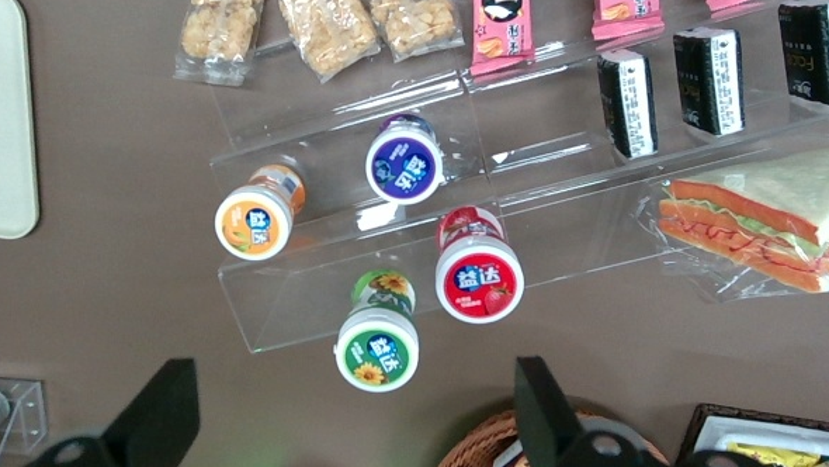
After a 100 millimetres push forward along its pointing axis, is the end effector still shy of the sandwich at (762, 214)? (Y/N) Y.
is the sandwich at (762, 214) on the gripper's right side
(Y/N) Y.
wrist view, how much up or down to line the jaws with the sandwich at (762, 214)? (in millimeters) 8 up
